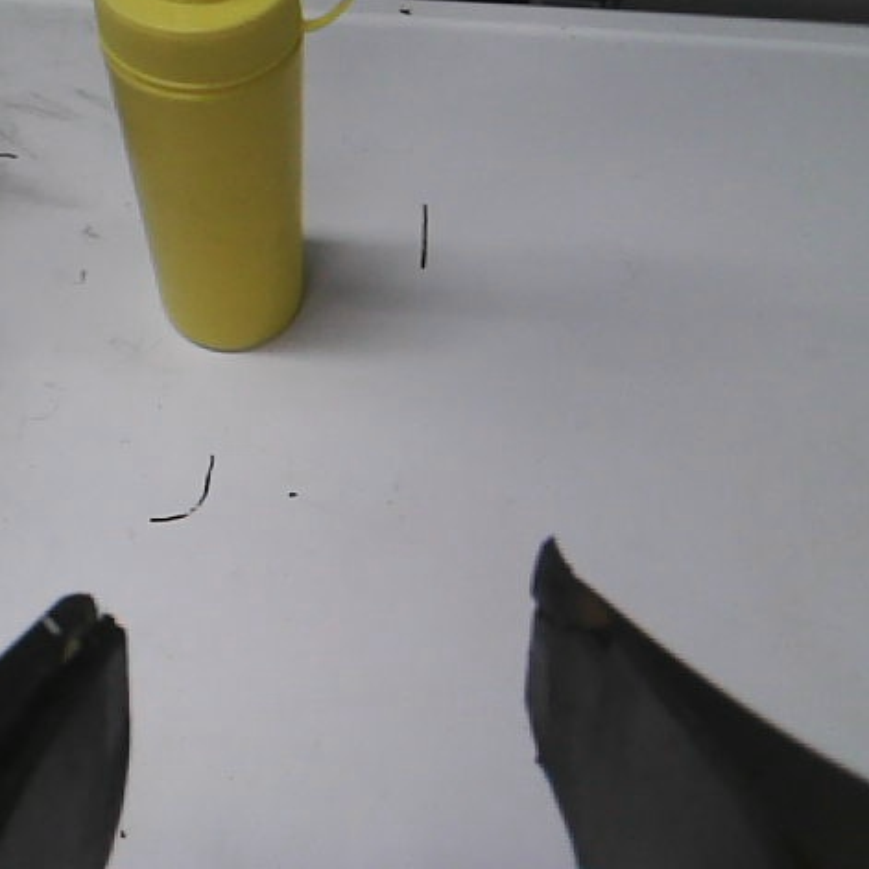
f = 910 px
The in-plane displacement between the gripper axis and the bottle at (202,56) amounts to 1.3 inches to the left and 2.9 inches up.
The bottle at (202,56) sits 10.1 inches from the camera.
